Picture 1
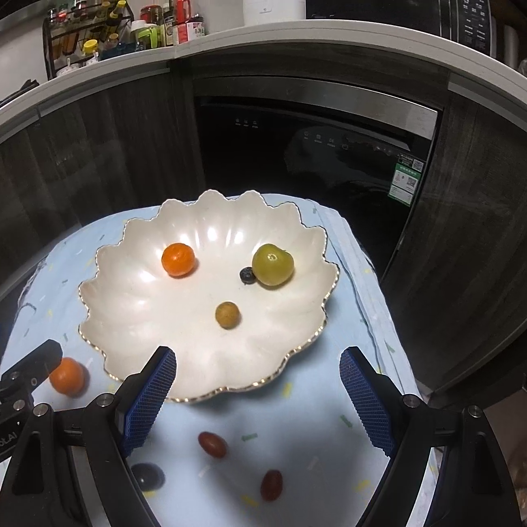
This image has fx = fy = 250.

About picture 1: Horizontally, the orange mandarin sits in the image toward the left.
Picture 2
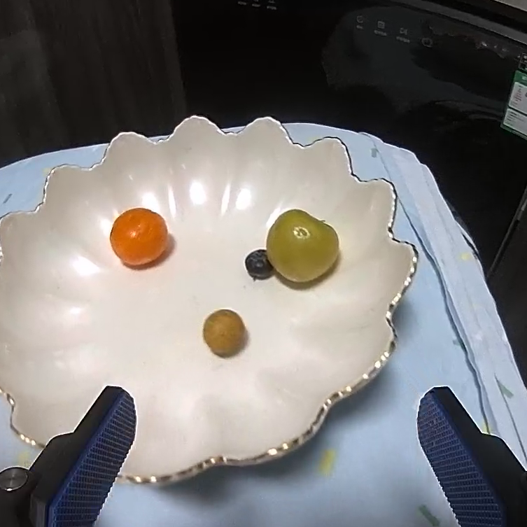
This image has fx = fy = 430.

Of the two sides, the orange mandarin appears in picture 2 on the left.
